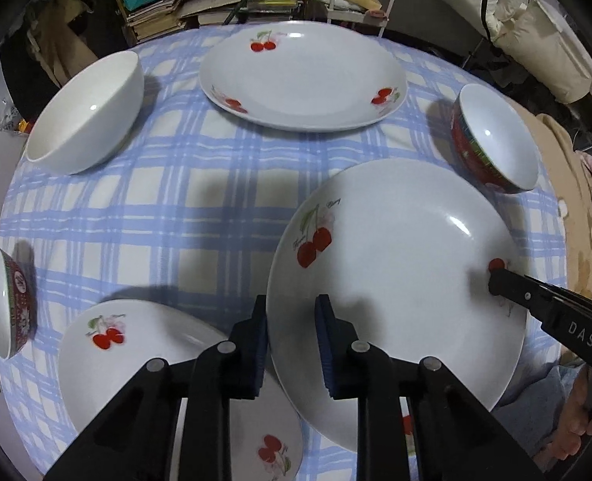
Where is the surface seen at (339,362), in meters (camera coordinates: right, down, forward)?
(0.015, 0.042, 0.074)

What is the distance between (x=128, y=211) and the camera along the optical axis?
142mm

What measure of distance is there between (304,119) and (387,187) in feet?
0.281

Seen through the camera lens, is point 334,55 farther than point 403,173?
Yes

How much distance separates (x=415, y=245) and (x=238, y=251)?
0.410 ft

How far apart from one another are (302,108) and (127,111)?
0.148 meters

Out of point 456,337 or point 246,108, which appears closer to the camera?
point 456,337

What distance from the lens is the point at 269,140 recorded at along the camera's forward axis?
0.550 ft

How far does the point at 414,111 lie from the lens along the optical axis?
186 millimetres

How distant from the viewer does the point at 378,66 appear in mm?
190

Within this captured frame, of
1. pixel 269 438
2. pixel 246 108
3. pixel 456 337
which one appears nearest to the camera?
pixel 269 438

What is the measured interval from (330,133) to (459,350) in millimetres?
197

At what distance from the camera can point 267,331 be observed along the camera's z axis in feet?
0.340

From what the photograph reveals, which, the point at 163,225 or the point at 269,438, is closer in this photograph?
the point at 269,438

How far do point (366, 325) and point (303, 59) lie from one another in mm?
258

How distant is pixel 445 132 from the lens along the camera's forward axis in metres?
0.184

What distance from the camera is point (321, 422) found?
9.6 centimetres

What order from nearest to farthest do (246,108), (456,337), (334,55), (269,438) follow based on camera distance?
(269,438), (456,337), (246,108), (334,55)

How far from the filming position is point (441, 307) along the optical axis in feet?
0.494

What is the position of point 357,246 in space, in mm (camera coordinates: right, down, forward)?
(41, 4, 154)

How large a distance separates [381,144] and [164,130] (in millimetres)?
177

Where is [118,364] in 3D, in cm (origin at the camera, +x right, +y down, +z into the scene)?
(-12.4, 8.6, 11.4)

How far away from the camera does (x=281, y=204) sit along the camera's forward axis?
15.5cm
